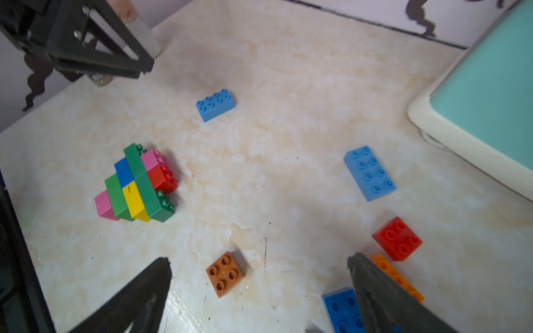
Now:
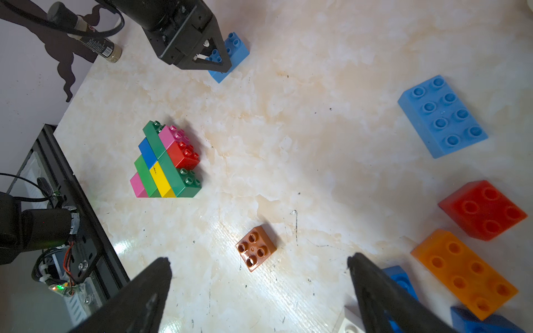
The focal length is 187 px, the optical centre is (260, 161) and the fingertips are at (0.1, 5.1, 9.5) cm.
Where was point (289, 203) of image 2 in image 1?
[260, 231]
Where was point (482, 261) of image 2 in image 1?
[400, 275]
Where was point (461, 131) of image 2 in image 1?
[382, 182]
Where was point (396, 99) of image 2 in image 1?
[342, 157]
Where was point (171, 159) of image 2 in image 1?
[150, 181]
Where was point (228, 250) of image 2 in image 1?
[195, 278]
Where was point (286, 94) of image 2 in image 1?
[264, 142]
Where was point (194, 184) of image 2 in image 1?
[169, 208]
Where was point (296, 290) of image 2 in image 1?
[261, 318]
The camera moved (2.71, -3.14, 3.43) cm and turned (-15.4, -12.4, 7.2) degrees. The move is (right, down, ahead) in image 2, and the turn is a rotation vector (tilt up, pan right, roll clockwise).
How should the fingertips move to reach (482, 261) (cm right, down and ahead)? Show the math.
In image 1: (400, 275)
Lens distortion: small
Without the rotation = (400, 275) rotated by (15.4, 12.4, -7.2) degrees = (465, 209)
Shift in y = 209 - 261 = -52 px
Pixels from centre = 209 - 161 = 48 px
Depth = (focal length * move down - pixels from centre * move ahead) / shift = (187 * (-3.14) - 48 * 3.43) / (-52) = (-587.18 - 164.64) / (-52) = -751.82 / (-52) = 14.5 cm
Right of the camera ≈ 17.2 cm
Down from the camera ≈ 7.2 cm
Offset = (right, down, depth) - fingertips = (17.2, 7.2, 14.5) - (0.1, 5.1, 9.5) = (17.1, 2.1, 5.0) cm
Between the fingers? no
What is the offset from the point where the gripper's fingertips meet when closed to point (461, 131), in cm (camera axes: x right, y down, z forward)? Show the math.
In image 1: (382, 182)
Lens distortion: small, but non-square pixels can throw off triangulation
Depth ≈ 15.9 cm
Right of the camera ≈ 17.2 cm
Down from the camera ≈ -2.4 cm
Offset = (right, down, depth) - fingertips = (17.2, -2.4, 15.9) - (0.1, 5.1, 9.5) = (17.1, -7.5, 6.4) cm
Between the fingers? no
